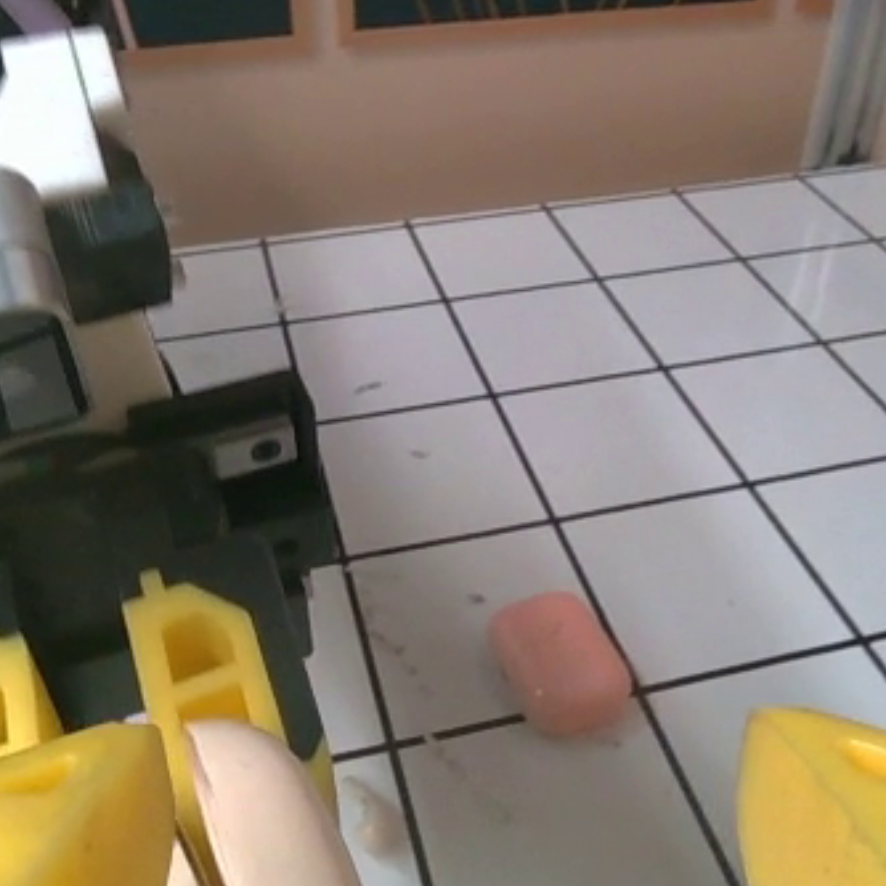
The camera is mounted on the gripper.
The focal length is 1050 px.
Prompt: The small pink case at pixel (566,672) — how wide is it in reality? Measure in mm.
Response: Maybe 42 mm.

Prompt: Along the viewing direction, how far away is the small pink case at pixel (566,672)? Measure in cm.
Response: It's 39.8 cm away.

